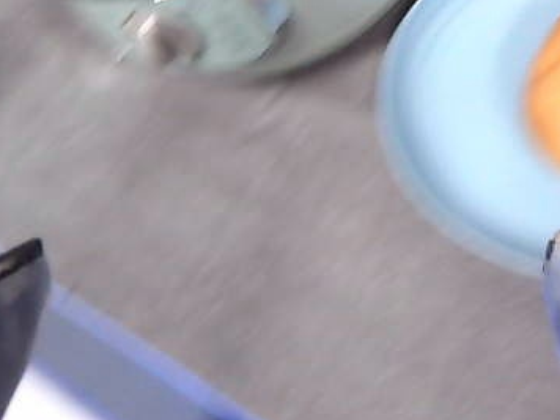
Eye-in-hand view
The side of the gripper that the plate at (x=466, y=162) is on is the right.
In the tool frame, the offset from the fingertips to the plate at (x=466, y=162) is 0.087 m to the right, 0.079 m down and 0.218 m forward.
